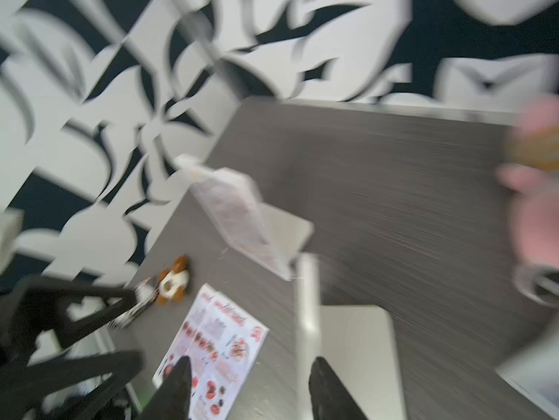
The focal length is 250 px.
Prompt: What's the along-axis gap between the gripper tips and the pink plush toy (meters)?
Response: approximately 0.159 m

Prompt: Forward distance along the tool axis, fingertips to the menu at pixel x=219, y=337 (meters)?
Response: approximately 0.275 m

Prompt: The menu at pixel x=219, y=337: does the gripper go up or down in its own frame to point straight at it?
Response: down

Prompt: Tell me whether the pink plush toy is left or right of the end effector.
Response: right

